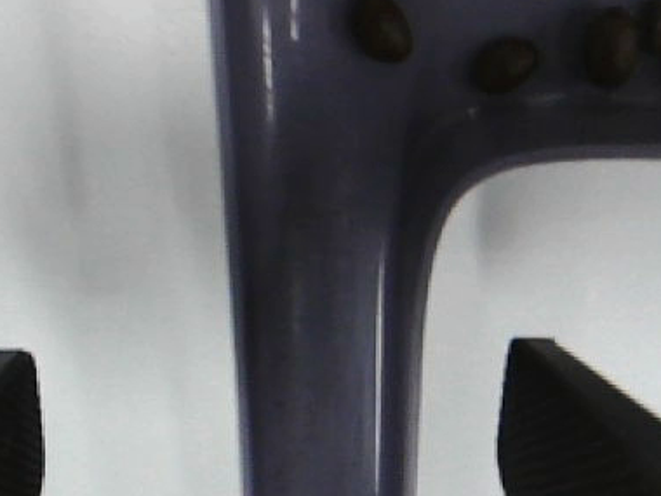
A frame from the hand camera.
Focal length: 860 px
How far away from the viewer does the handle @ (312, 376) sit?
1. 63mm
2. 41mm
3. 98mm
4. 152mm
4
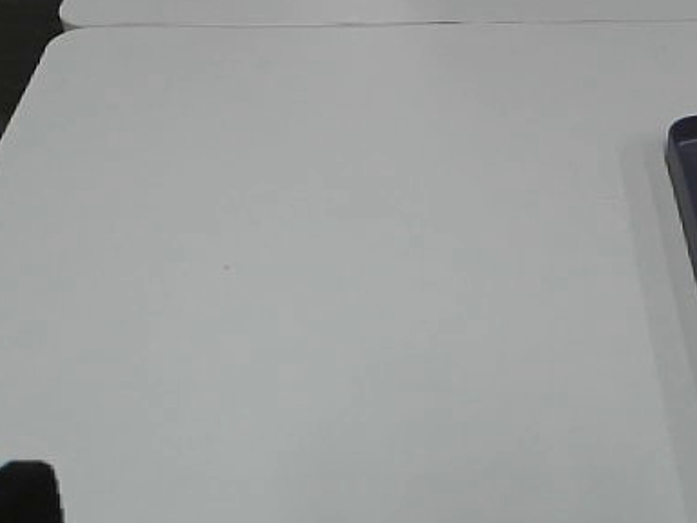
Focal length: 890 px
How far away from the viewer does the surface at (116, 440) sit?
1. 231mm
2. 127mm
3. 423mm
3
